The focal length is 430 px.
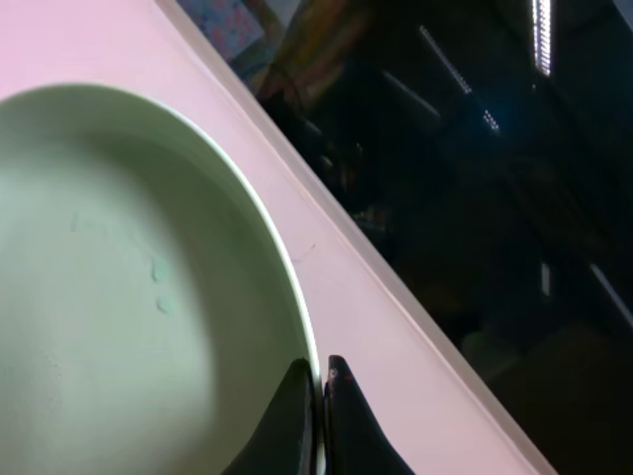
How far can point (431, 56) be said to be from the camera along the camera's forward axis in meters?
0.539

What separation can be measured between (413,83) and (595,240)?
1.044ft

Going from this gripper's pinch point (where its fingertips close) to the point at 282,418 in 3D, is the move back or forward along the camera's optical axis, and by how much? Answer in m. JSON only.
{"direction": "back", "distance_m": 0.028}

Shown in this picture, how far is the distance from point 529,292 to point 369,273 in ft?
0.773

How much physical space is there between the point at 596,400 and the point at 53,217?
0.720 m

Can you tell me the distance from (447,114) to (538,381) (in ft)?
1.310

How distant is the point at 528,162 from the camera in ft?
1.823

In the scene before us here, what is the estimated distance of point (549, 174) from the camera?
555mm

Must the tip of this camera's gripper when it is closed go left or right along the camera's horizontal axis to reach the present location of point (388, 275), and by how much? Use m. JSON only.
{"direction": "right", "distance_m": 0.092}

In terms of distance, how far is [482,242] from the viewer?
23.01 inches

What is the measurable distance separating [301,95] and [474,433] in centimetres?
50.2

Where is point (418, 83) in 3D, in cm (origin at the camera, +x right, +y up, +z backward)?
(13.1, 19.7, -54.8)

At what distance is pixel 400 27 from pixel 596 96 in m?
0.250

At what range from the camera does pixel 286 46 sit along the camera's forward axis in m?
0.553

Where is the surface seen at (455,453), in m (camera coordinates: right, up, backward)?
(0.186, -0.288, -0.571)

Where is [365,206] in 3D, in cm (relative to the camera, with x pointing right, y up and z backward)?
(6.7, 4.2, -58.4)

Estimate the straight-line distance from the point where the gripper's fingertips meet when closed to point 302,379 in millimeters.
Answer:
16

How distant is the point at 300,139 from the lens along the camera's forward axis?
573mm

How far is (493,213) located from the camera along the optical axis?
1.890 ft

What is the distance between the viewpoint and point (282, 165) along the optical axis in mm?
521

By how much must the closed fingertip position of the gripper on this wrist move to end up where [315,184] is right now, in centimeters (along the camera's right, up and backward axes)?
(0.1, 10.0, -43.4)

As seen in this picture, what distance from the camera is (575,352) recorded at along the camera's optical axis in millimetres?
602
